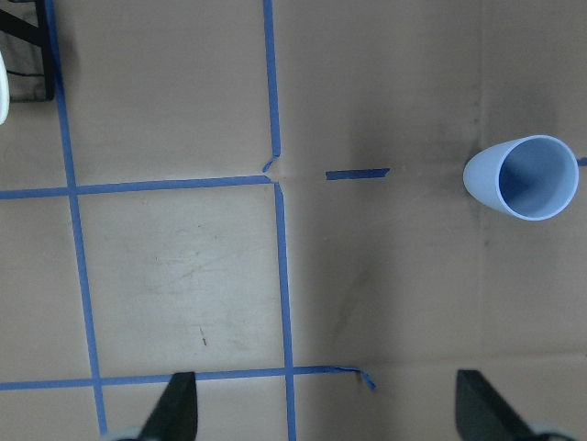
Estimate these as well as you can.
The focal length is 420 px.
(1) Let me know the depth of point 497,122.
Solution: 19.2 inches
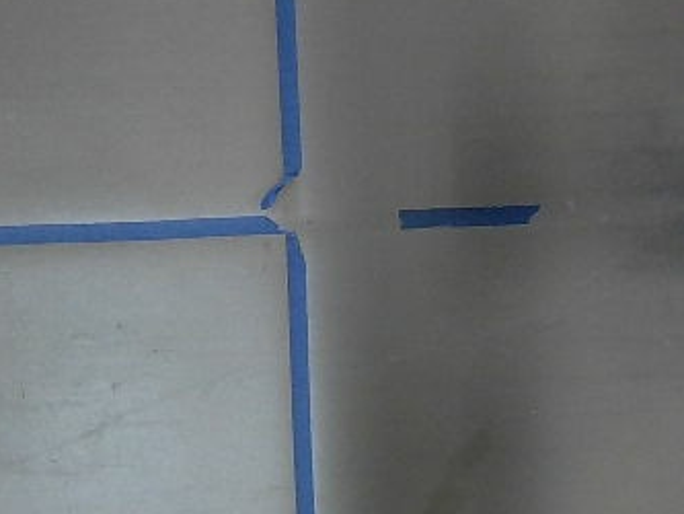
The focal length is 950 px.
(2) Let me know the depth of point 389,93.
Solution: 19.9 inches
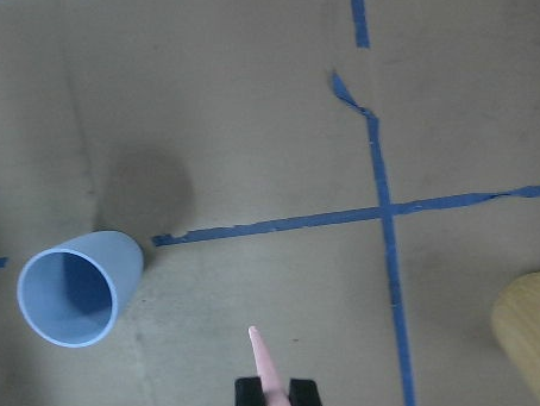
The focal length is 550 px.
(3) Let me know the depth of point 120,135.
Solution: 18.9 inches
